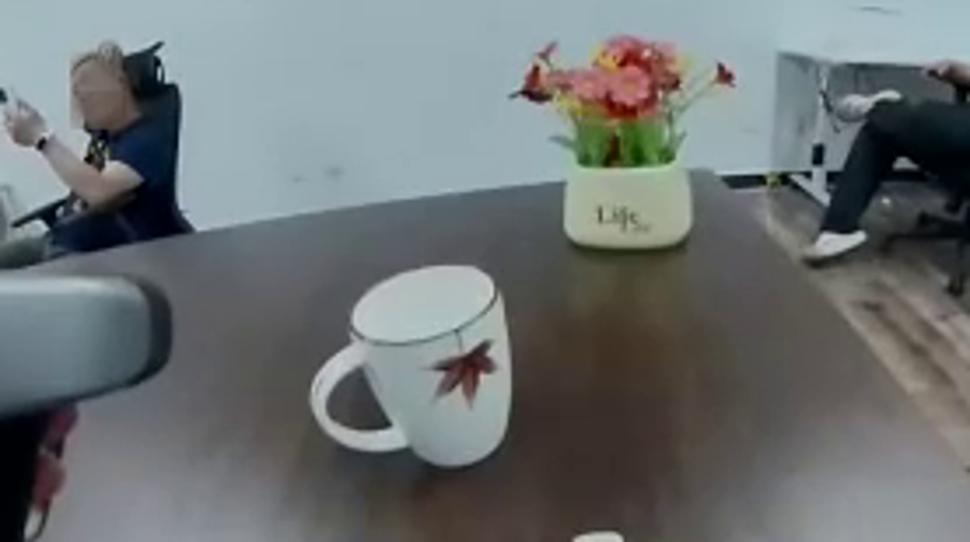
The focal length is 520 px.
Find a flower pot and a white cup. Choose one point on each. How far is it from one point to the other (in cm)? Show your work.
Flower pot: at (614, 211), depth ~ 46.4 cm
White cup: at (428, 347), depth ~ 22.7 cm
Offset in the image plane ~ 15.3 cm
Depth offset = 46.4 - 22.7 = 23.7 cm
Distance = sqrt(offset in the image plane**2 + depth offset**2) = sqrt(15.3**2 + 23.7**2) = 28.2 cm
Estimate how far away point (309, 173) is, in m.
2.636
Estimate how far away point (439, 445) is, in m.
0.263
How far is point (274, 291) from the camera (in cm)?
49.0
